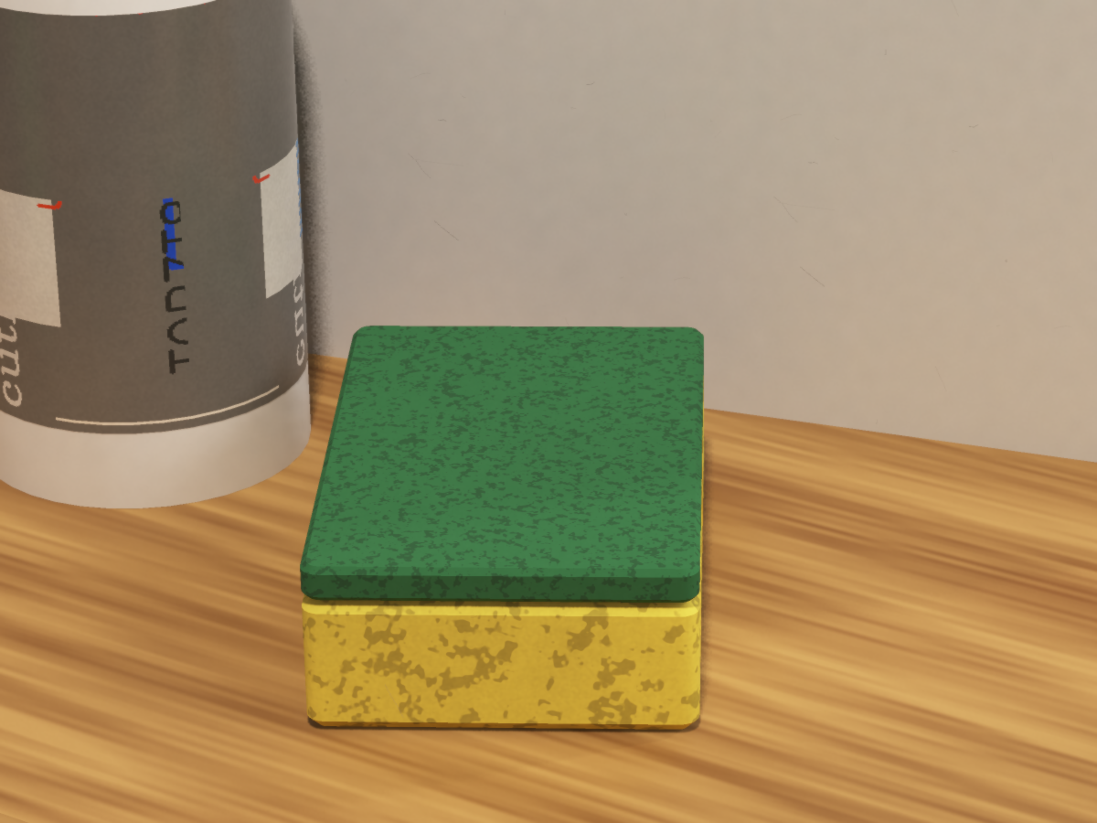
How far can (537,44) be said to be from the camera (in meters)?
0.694

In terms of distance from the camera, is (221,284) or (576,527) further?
(221,284)

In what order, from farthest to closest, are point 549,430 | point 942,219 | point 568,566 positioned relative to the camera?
1. point 942,219
2. point 549,430
3. point 568,566

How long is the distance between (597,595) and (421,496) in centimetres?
4.0

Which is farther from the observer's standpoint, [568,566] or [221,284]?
[221,284]

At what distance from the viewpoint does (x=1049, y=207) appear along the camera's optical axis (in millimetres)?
672

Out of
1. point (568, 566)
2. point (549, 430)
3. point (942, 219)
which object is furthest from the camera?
point (942, 219)

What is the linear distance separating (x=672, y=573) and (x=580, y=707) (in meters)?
0.028

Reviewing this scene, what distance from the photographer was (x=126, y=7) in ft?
2.092

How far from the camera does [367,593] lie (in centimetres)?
59.1

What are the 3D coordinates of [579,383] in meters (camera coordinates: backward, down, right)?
(-0.652, -0.005, 0.005)

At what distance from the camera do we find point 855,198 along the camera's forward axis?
684mm

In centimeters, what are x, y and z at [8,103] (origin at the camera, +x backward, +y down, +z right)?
(-65.0, -5.4, -9.4)

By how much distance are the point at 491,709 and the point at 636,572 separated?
1.33 inches

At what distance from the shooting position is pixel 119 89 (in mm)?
643

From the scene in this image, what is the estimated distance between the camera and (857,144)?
68.0 cm

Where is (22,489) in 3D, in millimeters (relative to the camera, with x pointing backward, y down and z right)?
(-684, 14, -96)

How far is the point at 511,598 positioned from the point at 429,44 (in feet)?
0.494

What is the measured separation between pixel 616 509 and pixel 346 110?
13.9 cm

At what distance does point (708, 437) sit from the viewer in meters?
0.701

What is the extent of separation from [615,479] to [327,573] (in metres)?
0.056

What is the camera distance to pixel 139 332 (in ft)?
2.174
